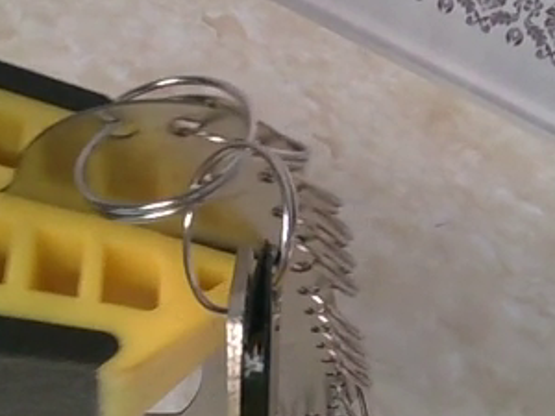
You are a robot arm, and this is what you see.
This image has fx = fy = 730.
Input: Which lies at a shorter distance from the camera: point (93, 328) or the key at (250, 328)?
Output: the key at (250, 328)
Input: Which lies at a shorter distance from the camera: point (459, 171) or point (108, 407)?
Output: point (108, 407)
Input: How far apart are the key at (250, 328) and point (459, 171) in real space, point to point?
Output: 47.7 centimeters
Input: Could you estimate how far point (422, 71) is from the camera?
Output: 59.4 centimeters
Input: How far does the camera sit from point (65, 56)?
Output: 56.2 centimeters
